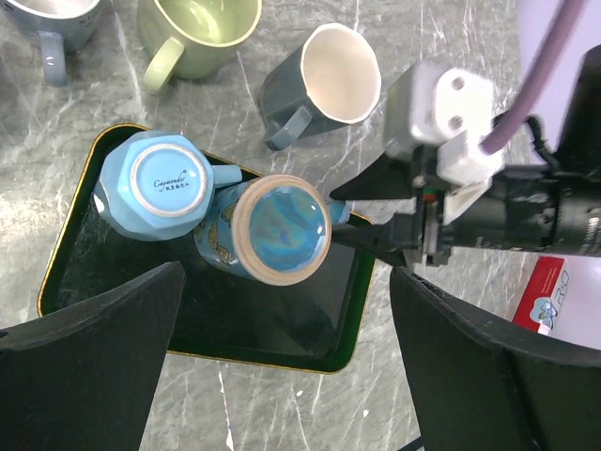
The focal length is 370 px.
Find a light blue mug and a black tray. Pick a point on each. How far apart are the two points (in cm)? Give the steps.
Light blue mug: at (157, 183), depth ≈ 23.2 cm
Black tray: at (301, 326), depth ≈ 41.3 cm
Difference in the image plane ≈ 16.7 cm
Depth difference = 41.3 - 23.2 = 18.1 cm
Total distance = √(difference in the image plane² + depth difference²) = √(16.7² + 18.1²) = 24.6 cm
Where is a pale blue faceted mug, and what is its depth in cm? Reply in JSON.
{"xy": [266, 227], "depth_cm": 26.7}
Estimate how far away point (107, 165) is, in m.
0.237
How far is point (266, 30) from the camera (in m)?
0.394
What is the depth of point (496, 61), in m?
0.599
